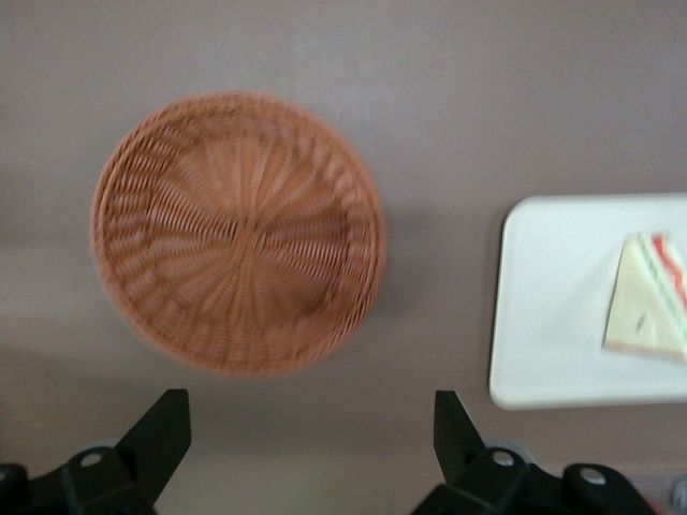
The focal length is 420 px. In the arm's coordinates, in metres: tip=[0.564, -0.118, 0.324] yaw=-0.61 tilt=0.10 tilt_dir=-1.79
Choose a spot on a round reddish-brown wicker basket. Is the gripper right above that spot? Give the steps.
Round reddish-brown wicker basket: at (239, 225)
Going straight down, the gripper lands at: (323, 240)
Offset right in the picture ≈ -0.091 m
Offset up in the picture ≈ 0.018 m
Picture right, in the arm's axes = (cos(yaw), sin(yaw)) = (cos(-0.61), sin(-0.61)) = (0.820, -0.573)
Picture up, in the arm's axes = (-sin(yaw), cos(yaw)) = (0.573, 0.820)
Move = offset right * picture right + offset up * picture up = -0.091 * (0.820, -0.573) + 0.018 * (0.573, 0.820) = (-0.064, 0.067) m
New position = tip + move = (0.564, -0.118) + (-0.064, 0.067) = (0.500, -0.051) m
Length of the move = sqrt((-0.064)^2 + 0.067^2) = 0.093 m
Lined up (within 0.02 m)? 0.093 >= 0.02, so no
